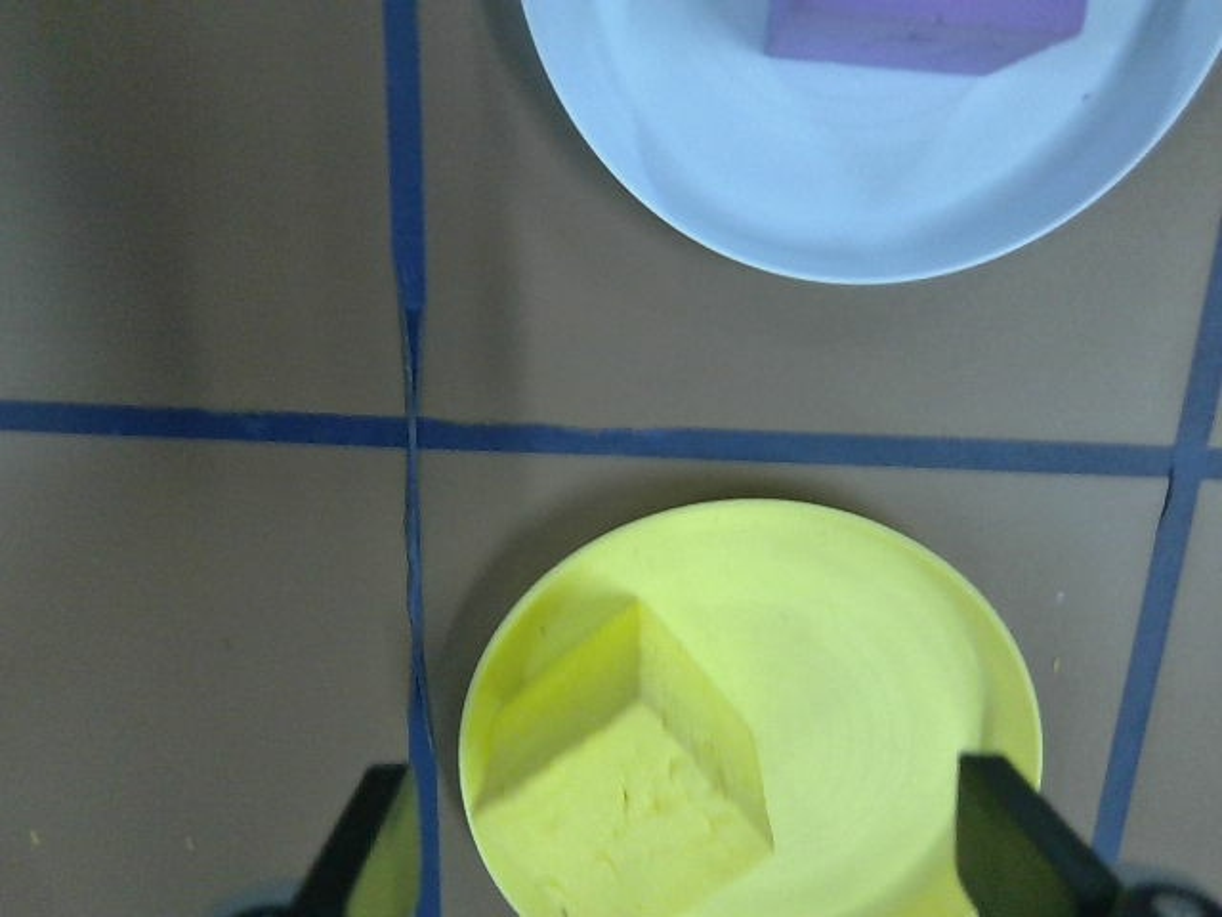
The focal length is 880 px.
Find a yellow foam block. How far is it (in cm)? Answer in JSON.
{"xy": [623, 784], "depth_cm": 25.5}
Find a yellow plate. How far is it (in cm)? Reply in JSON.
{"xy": [862, 707], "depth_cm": 31.8}
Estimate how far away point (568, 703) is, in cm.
28.1
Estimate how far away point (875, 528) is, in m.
0.288
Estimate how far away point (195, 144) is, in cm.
27.4
